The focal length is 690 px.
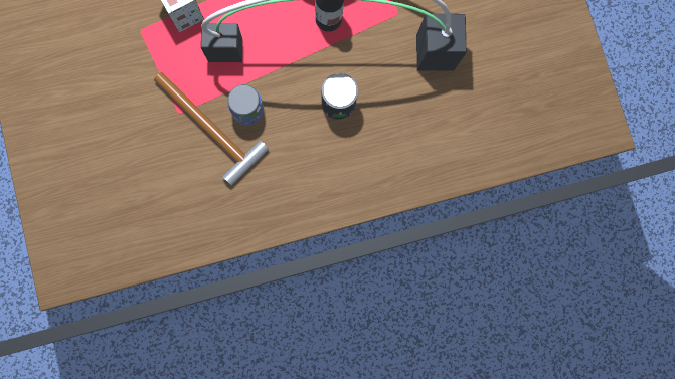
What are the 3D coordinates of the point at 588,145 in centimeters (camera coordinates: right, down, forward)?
(55.5, -9.8, 151.7)

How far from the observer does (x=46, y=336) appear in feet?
3.30

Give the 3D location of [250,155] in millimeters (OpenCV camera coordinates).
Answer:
(-182, -72, 1464)

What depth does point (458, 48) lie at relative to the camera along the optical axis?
1.39 m

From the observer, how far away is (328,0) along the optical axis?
4.494 feet

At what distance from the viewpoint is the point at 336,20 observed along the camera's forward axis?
1471 millimetres

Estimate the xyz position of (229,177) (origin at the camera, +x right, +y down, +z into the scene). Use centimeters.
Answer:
(-22.5, -2.6, 145.7)

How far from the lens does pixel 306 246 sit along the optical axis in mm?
2082

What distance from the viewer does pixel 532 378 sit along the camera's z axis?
205.7cm

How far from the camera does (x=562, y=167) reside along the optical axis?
1.51 metres

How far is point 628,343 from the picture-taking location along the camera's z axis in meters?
2.08

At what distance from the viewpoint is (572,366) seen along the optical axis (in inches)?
81.29
